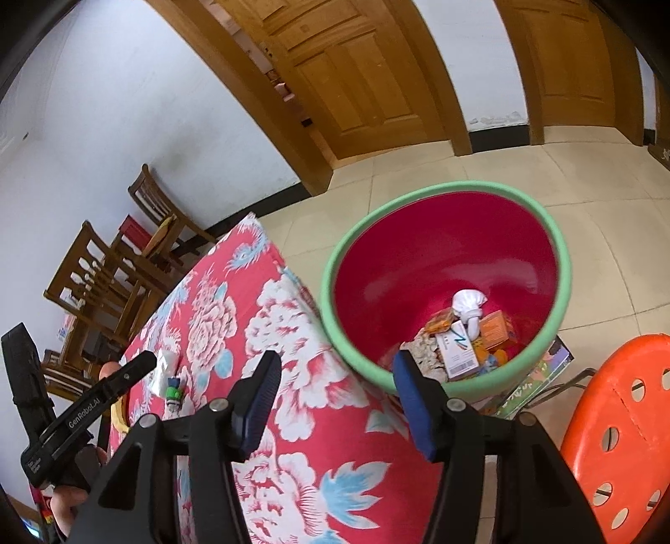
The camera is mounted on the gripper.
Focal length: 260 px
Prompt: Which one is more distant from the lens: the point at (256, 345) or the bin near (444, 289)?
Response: the bin near (444, 289)

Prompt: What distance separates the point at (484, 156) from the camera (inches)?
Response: about 39.6 in

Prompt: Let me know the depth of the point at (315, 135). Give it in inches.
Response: about 62.3 in

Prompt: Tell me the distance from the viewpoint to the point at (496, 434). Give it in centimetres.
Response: about 6.2 cm

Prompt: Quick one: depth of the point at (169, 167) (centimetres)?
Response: about 139.3 cm

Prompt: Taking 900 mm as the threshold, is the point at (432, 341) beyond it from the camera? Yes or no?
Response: no

